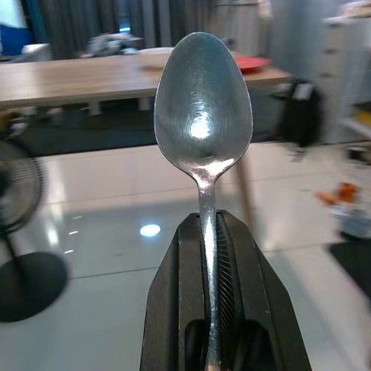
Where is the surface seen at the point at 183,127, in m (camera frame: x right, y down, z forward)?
(-0.001, -0.023, 0.124)

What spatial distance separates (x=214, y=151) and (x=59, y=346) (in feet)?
3.07

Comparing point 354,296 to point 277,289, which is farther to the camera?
point 354,296

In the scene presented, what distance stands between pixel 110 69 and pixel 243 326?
99.5 centimetres

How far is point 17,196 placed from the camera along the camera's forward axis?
89.2 cm

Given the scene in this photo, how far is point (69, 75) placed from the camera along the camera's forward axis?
0.90 m

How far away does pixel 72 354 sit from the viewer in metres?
0.84

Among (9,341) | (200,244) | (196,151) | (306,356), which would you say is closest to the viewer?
(306,356)

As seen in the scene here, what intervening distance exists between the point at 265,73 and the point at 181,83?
817 mm

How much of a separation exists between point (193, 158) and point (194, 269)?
0.06 metres

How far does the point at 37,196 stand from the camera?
90.5cm

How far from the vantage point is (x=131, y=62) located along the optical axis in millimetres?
1009

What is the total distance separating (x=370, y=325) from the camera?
908 millimetres

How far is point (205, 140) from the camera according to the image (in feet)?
0.40

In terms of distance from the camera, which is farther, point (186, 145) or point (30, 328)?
point (30, 328)

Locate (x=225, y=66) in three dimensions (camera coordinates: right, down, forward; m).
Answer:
(0.016, -0.048, 0.127)

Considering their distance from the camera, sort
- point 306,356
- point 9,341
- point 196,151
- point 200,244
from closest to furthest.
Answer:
point 306,356 < point 200,244 < point 196,151 < point 9,341

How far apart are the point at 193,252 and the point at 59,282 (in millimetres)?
1087

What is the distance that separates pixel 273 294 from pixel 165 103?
0.280 ft

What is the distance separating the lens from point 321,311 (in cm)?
94.6

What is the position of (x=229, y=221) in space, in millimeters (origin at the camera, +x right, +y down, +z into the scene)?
(13, 11, 94)

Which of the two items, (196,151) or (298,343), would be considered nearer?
(298,343)

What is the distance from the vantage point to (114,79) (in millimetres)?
867
